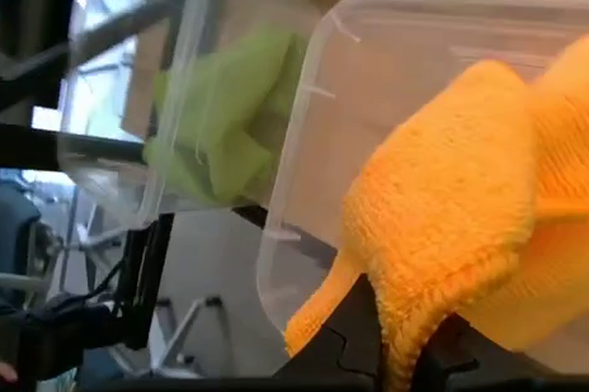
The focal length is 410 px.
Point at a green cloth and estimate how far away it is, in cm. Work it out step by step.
Pixel: (244, 79)
Opposite edges: (187, 194), (281, 30)
Size in the image = √((281 − 187)² + (194 − 30)²) = 189 px
Real size ≈ 18.5 cm
Distance from the camera = focal length × real size / size in the image = 410 × 18.5 / 189 = 40.1 cm
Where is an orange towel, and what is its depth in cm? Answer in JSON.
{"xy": [523, 194], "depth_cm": 9.3}
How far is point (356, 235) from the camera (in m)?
0.10
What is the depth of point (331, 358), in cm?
6.3
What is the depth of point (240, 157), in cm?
41.1
